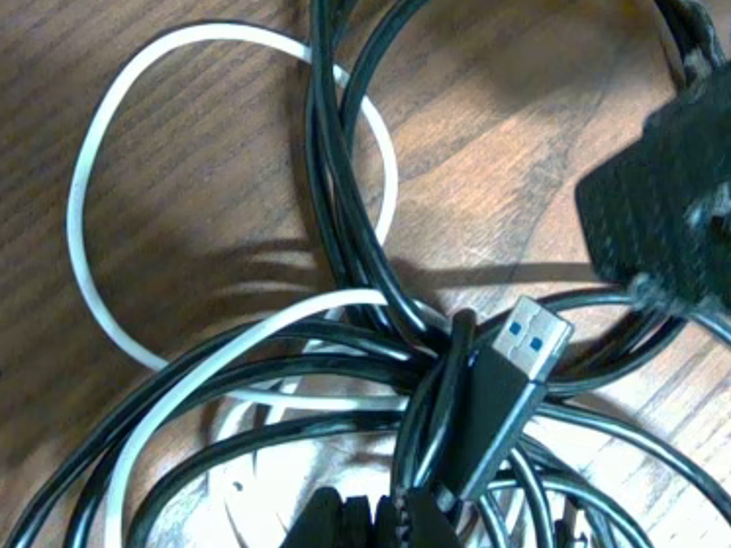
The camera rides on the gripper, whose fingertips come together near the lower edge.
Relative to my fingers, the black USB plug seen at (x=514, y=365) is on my right.
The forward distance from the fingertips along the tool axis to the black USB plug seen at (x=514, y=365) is 0.04 metres.
